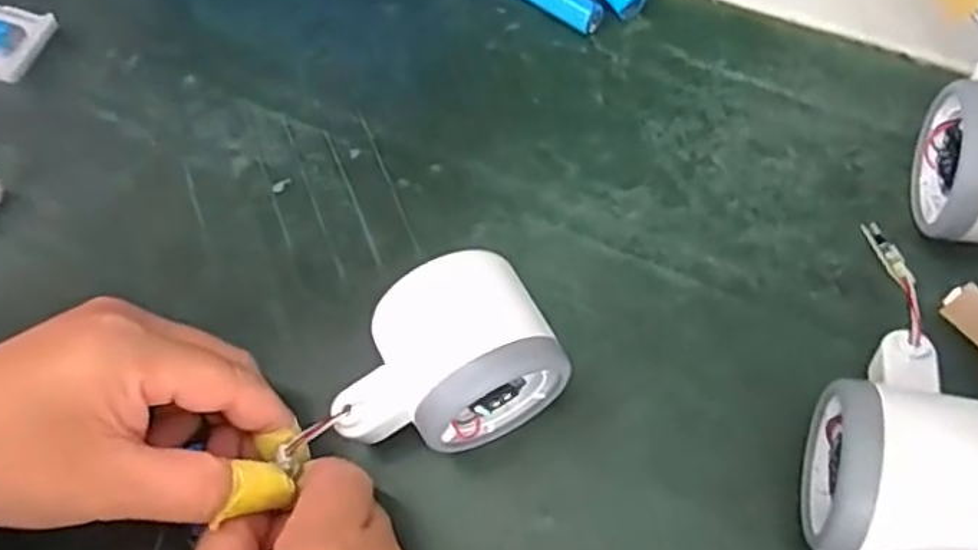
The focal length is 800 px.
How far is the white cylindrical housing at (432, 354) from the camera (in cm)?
28.9
